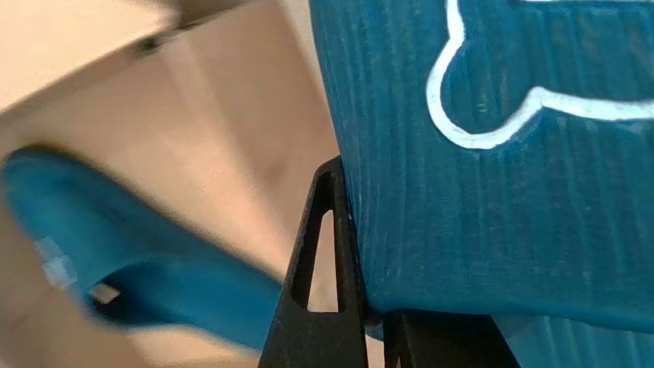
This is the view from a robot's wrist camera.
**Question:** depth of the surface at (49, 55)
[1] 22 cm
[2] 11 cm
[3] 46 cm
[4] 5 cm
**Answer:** [1] 22 cm

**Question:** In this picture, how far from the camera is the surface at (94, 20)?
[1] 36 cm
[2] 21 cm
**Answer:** [2] 21 cm

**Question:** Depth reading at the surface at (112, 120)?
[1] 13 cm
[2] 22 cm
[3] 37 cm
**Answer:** [3] 37 cm

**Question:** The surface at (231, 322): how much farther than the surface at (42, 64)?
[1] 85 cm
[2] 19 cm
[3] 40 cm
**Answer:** [2] 19 cm

